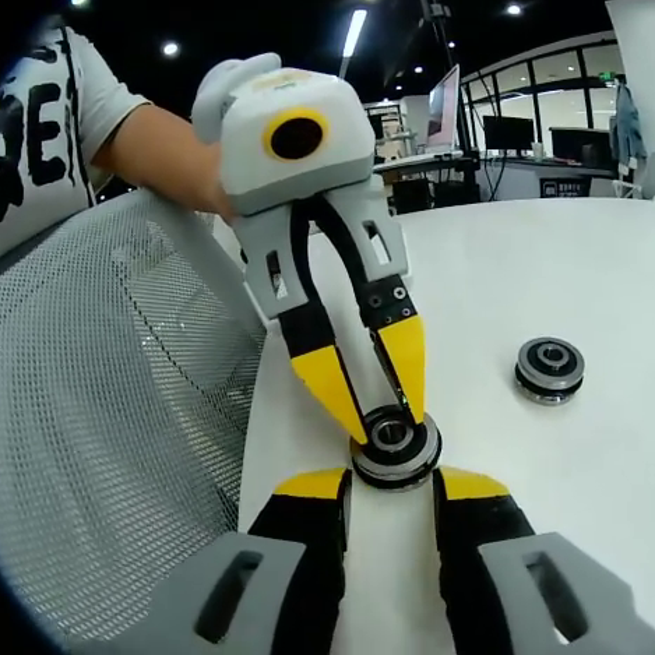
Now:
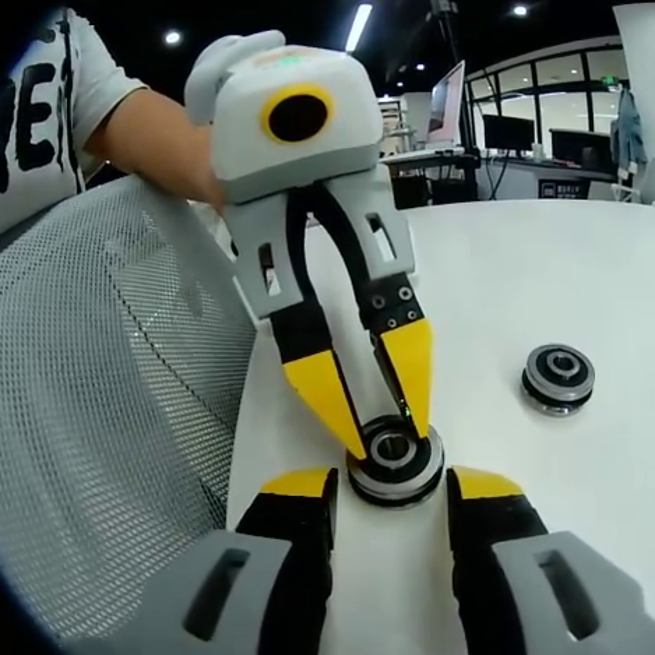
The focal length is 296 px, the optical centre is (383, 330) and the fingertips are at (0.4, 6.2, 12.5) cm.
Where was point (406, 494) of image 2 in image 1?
[405, 475]
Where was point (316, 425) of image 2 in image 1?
[322, 414]
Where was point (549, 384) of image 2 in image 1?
[540, 375]
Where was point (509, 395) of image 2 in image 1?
[501, 386]
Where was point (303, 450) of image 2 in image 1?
[312, 441]
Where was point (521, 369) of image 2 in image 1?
[514, 361]
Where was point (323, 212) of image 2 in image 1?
[324, 221]
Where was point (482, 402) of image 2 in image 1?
[475, 392]
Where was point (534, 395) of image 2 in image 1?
[526, 386]
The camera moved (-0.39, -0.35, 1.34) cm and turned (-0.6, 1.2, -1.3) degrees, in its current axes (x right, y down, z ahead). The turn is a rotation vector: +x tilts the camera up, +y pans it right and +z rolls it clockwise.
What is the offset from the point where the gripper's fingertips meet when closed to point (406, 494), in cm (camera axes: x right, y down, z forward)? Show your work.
Same point in image 1: (405, 475)
Lens distortion: too large to triangulate
Depth ≈ 10.4 cm
Right of the camera ≈ 0.9 cm
Down from the camera ≈ 6.5 cm
Offset = (right, down, depth) − fingertips = (0.9, 6.5, 10.4) − (0.4, 6.2, 12.5) = (0.5, 0.3, -2.1) cm
Between the fingers? yes
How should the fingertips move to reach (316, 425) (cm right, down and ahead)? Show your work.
Same point in image 1: (322, 414)
Lens distortion: too large to triangulate
Depth ≈ 15.6 cm
Right of the camera ≈ -3.7 cm
Down from the camera ≈ 5.3 cm
Offset = (right, down, depth) − fingertips = (-3.7, 5.3, 15.6) − (0.4, 6.2, 12.5) = (-4.1, -0.9, 3.1) cm
Between the fingers? no
